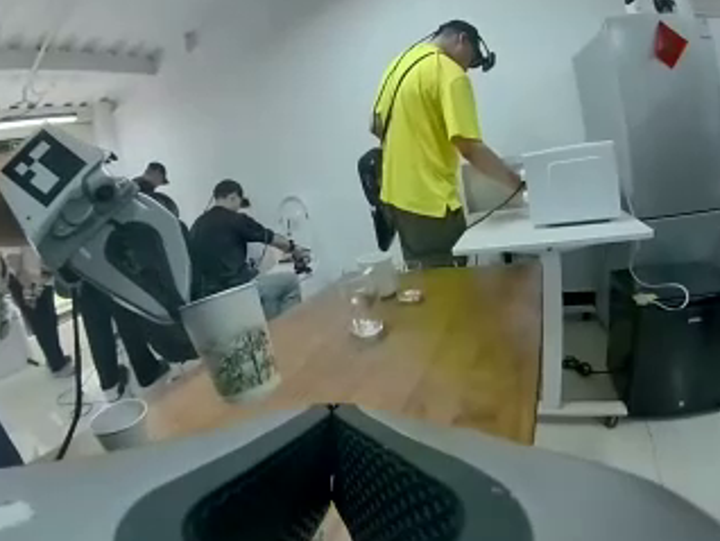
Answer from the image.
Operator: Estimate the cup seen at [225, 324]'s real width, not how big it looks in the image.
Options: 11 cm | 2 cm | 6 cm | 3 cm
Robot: 6 cm
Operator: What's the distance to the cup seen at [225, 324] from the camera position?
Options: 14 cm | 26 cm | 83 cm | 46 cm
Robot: 26 cm
